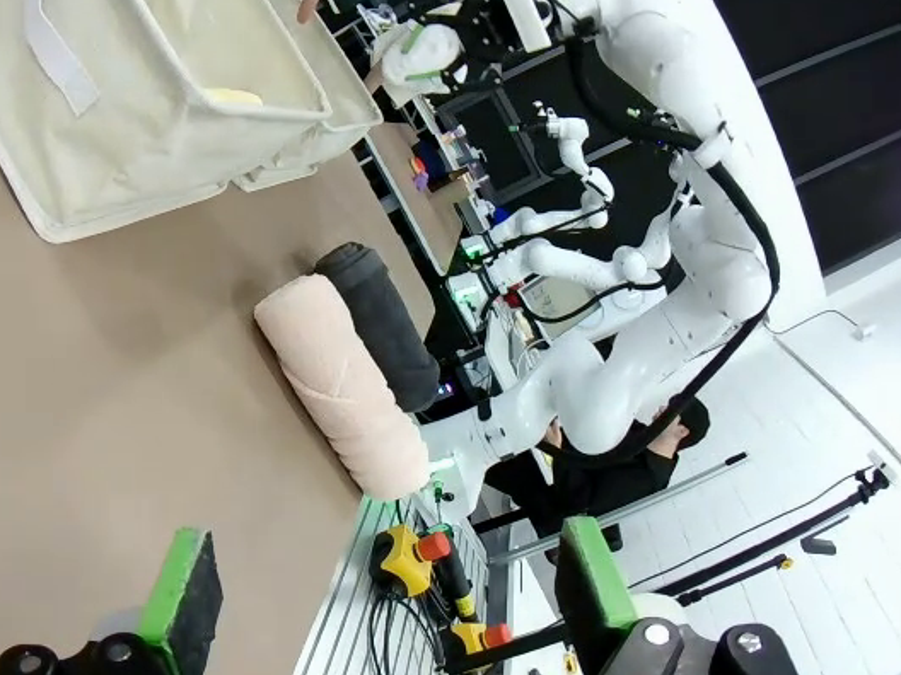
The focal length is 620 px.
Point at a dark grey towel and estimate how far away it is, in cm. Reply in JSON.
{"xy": [352, 265], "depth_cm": 65.7}
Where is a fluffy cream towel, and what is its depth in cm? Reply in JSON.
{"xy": [330, 367], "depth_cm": 51.7}
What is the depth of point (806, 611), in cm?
210.3
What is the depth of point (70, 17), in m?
0.28
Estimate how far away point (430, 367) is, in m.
0.71
